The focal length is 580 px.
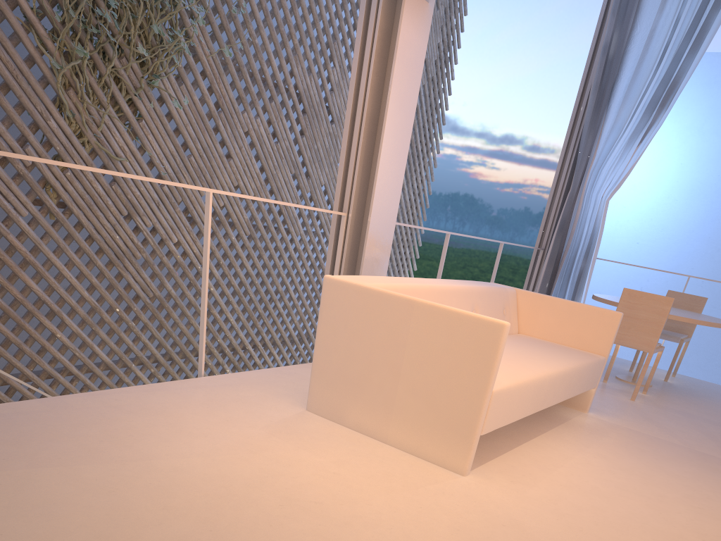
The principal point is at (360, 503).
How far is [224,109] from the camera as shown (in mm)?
3121

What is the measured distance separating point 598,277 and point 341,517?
30.4 feet

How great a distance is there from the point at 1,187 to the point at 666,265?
28.1 ft

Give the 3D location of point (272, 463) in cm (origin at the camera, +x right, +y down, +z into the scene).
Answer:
(-19, -9, 122)

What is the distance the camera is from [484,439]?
1607mm

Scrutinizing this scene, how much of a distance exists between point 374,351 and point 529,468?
0.48 m

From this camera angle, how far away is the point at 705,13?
8.76ft

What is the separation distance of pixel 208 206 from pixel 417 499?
37.9 inches

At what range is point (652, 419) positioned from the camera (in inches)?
84.7

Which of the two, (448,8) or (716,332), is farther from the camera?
(716,332)

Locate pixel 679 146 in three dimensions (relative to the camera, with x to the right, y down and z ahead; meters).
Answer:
(4.30, -4.82, 7.81)

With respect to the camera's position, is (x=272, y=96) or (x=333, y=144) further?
(x=333, y=144)

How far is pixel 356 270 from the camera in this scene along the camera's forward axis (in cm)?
202

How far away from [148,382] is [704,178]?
26.8 ft

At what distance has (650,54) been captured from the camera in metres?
2.80

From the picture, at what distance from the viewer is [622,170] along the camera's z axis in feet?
9.91

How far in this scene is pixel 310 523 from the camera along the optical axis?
102 cm

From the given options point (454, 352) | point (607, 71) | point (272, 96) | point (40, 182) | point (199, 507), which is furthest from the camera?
point (272, 96)

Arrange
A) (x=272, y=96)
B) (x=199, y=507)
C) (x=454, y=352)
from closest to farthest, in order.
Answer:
(x=199, y=507) → (x=454, y=352) → (x=272, y=96)

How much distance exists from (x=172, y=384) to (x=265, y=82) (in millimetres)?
2809

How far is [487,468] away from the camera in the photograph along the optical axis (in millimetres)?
1412

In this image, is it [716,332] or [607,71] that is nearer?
[607,71]

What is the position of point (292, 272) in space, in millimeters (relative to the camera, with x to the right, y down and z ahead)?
(-482, -1635, 4110)
